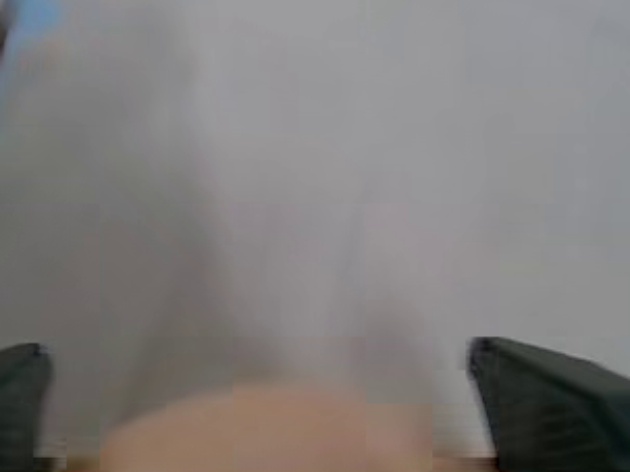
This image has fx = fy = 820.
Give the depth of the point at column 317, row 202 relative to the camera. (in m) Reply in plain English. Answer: Along the camera's viewing axis, the point at column 317, row 202 is 0.164 m out.
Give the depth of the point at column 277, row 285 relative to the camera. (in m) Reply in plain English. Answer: Along the camera's viewing axis, the point at column 277, row 285 is 0.148 m out.
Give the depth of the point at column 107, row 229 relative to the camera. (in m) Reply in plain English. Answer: Along the camera's viewing axis, the point at column 107, row 229 is 0.152 m out.
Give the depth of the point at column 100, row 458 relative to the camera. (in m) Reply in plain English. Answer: Along the camera's viewing axis, the point at column 100, row 458 is 0.083 m out.
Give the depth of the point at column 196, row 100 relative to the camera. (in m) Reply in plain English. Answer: Along the camera's viewing axis, the point at column 196, row 100 is 0.181 m out.
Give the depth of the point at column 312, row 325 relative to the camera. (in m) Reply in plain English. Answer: Along the camera's viewing axis, the point at column 312, row 325 is 0.143 m out.
